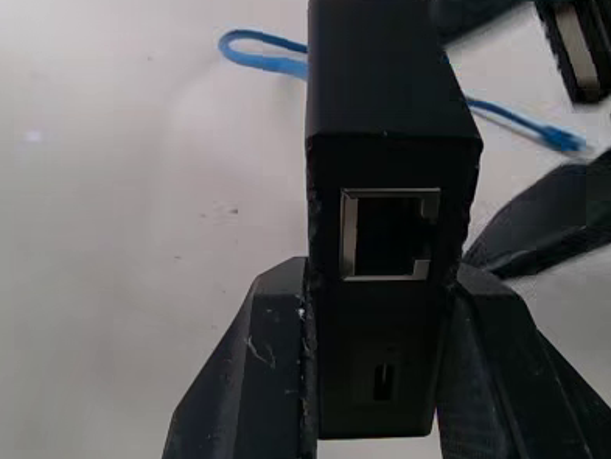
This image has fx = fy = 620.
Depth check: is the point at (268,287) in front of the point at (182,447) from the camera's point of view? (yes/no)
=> No.
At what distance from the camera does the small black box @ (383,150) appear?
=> ~7.3 cm.
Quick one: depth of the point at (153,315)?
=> ~19.7 cm.
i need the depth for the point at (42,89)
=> ~25.2 cm.
